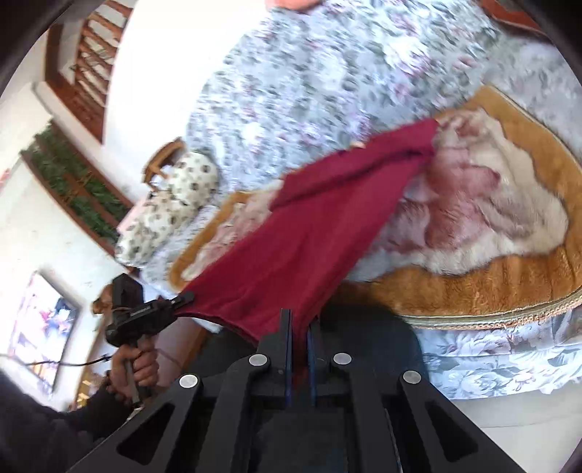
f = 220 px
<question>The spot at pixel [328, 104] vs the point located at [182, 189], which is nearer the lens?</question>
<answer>The spot at pixel [328, 104].</answer>
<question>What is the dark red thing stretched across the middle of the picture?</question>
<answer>A piece of cloth.</answer>
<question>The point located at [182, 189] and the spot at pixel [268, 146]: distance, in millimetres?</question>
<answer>396 millimeters.</answer>
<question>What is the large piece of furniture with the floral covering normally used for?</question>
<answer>It is normally used for sleeping or resting on.</answer>
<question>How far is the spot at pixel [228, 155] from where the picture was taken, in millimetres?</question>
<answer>853 millimeters.</answer>
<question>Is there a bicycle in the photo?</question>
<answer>No, there isn't.</answer>
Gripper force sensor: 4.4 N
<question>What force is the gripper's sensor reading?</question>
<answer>The gripper's force sensor reads 4.4 N.</answer>
